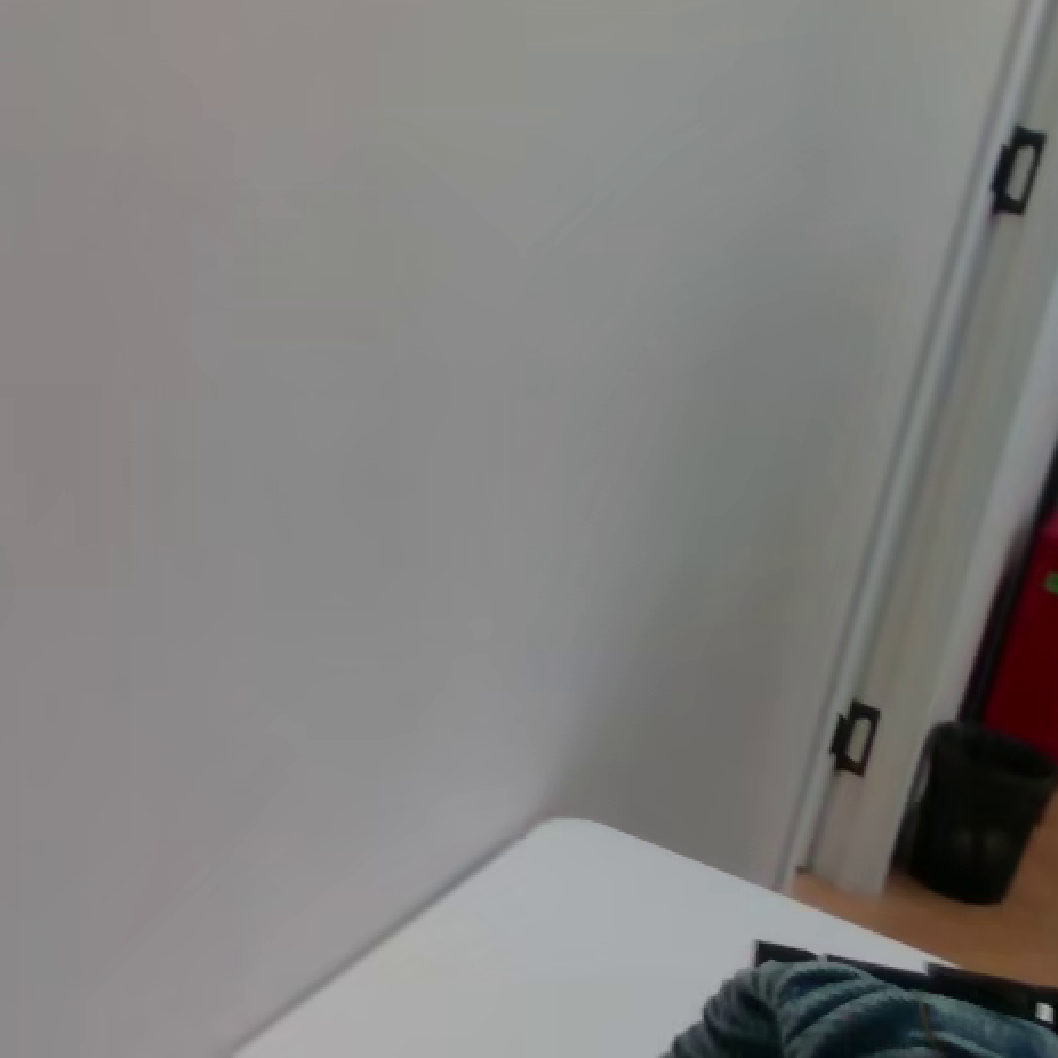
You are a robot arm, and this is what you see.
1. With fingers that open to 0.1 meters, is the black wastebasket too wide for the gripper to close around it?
Yes.
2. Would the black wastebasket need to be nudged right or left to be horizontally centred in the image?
Left.
